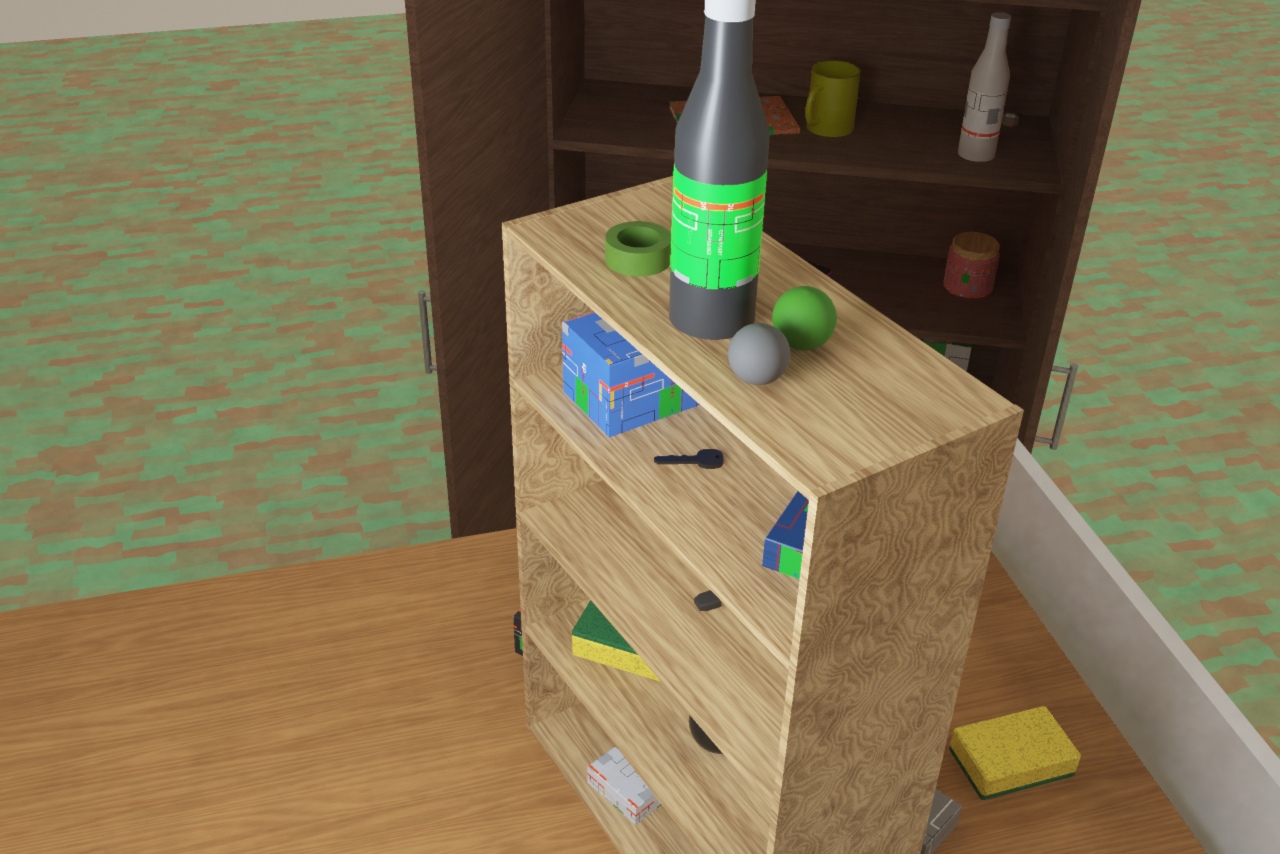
quick check: the sponge at (1014, 752) or the ball at (805, 317) closer to cam? Answer in a sentence. Answer: Pretty sure it's the ball.
Tell me if the bottle at (719, 183) is beyond 0.5 metres from the camera. Answer: yes
Does the spot at pixel (678, 695) sit beyond the 0.42 metres mark from the camera? Answer: yes
What is the distance between the camera and the spot at pixel (115, 375)? Tell me briefly. Answer: Somewhere near 3.23 metres.
distance camera the spot at pixel (659, 553)
Tell me briefly. Answer: Close to 1.16 metres.
So how far is the bottle at (719, 183) from the ball at (805, 317)? Tell me briefly. Answer: approx 0.10 metres
